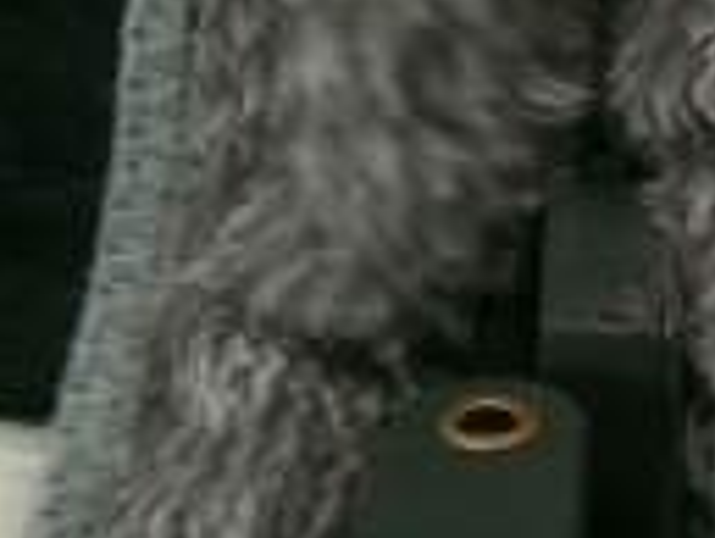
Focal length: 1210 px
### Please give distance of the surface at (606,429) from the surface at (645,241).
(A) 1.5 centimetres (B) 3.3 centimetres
(A)

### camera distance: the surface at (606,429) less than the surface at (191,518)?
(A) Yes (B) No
(A)

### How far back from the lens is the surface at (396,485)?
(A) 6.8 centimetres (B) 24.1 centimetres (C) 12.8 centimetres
(A)

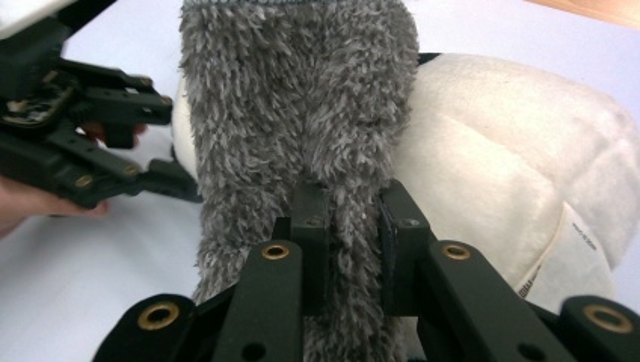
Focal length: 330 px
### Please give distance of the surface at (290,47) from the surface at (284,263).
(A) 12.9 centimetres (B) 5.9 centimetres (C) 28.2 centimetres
(B)

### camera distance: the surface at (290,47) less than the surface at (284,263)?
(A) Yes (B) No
(B)

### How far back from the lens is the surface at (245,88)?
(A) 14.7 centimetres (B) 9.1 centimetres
(B)

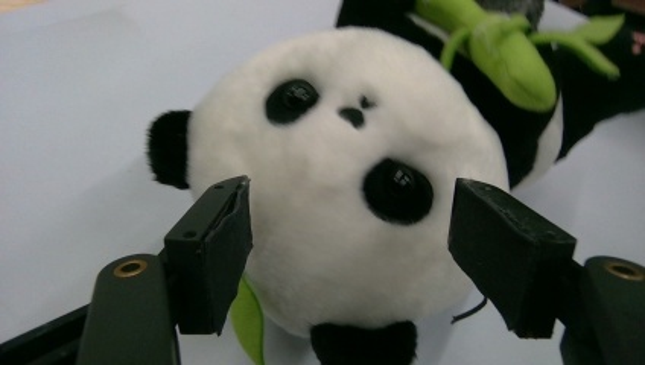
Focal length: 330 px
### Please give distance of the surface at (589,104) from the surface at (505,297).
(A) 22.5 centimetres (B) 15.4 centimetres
(B)

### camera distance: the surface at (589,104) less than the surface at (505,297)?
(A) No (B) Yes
(A)

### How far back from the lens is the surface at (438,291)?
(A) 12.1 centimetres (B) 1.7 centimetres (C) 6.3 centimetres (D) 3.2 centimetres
(A)

